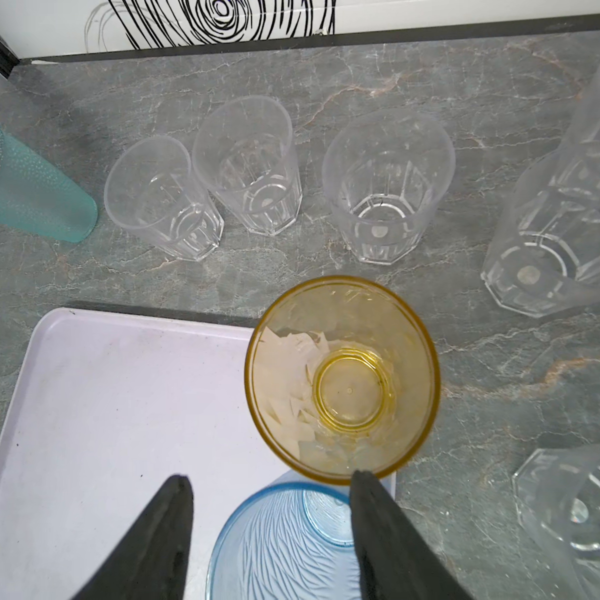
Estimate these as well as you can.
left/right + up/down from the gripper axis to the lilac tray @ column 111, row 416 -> left: 15.0 centimeters, down: 15.8 centimeters
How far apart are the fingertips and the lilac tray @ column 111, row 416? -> 28.6 centimeters
